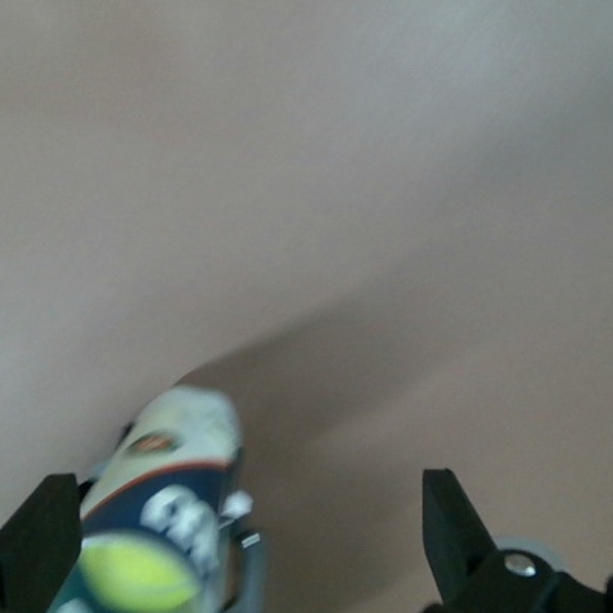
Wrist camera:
Gripper-to-ball at pixel column 136, row 576 alignment offset, please. In inches, please. -> 1.9 in left, 2.7 in down
Where does the can at pixel column 180, row 470 sit laterally compared with the fingertips (inches)? -> 1.7 in left
What's the along-axis gap between the gripper tips and the can at pixel column 180, row 470 (inches)? -> 4.7 in
How far past the fingertips, in the pointing direction, is the ball at pixel column 136, row 576 (inches)? -> 2.3 in
